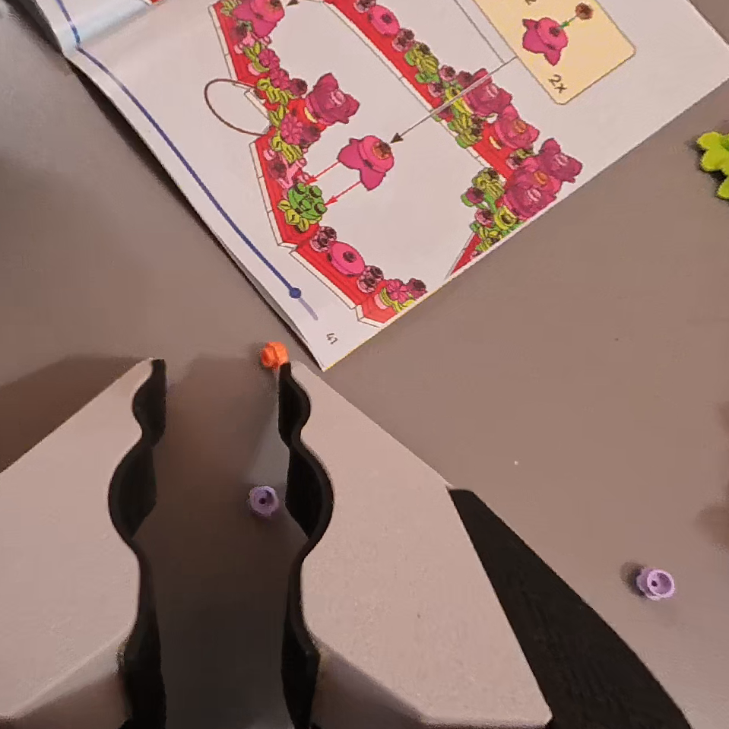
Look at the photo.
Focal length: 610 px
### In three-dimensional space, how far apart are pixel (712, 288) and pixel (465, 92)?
9.0 cm

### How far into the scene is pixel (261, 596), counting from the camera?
14.0 cm

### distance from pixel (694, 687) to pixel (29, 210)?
20.8 cm

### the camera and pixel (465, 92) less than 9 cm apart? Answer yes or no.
No

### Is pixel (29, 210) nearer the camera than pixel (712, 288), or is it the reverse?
Pixel (29, 210)

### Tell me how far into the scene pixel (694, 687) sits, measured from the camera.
16.0 cm

